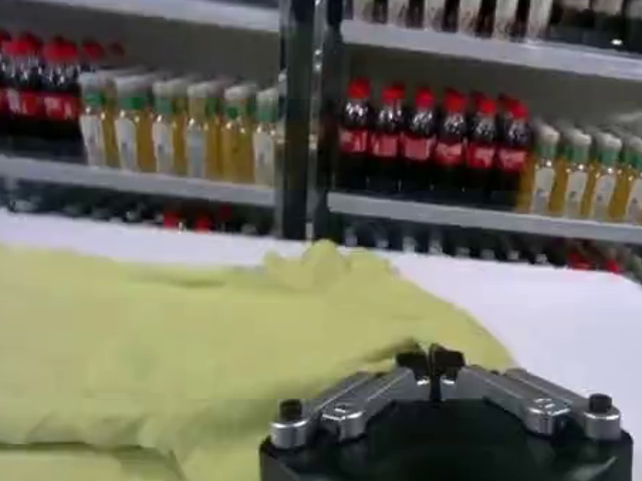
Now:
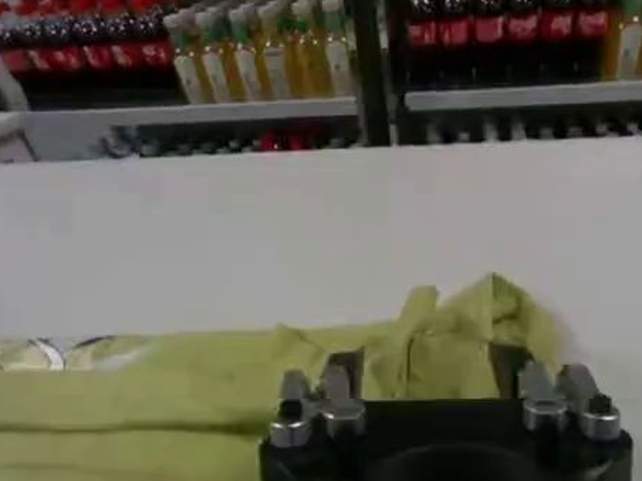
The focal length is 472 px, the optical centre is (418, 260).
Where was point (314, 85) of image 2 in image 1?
[234, 170]
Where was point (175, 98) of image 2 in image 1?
[72, 157]
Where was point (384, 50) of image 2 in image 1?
[312, 150]
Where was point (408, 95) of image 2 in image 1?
[330, 196]
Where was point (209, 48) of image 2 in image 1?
[124, 114]
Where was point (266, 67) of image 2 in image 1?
[185, 143]
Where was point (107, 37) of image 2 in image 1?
[4, 81]
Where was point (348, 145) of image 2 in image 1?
[261, 235]
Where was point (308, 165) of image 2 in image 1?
[206, 248]
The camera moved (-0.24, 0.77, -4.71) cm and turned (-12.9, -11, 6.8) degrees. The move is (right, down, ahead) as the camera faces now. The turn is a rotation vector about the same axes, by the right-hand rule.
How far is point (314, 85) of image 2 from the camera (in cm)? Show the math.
Same point in image 1: (234, 170)
Lens distortion: small
Corrected for the turn = (234, 170) rotated by (12.9, 11, -6.8) degrees = (309, 80)
Parallax in x = 309 - 314 = -5 px, too small to triangulate
Depth by eye ~ 108.9 cm
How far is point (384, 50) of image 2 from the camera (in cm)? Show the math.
Same point in image 1: (312, 150)
Lens distortion: small
Corrected for the turn = (312, 150) rotated by (12.9, 11, -6.8) degrees = (381, 44)
Parallax in y = 44 - 50 = -6 px, too small to triangulate
Depth by eye ~ 93.7 cm
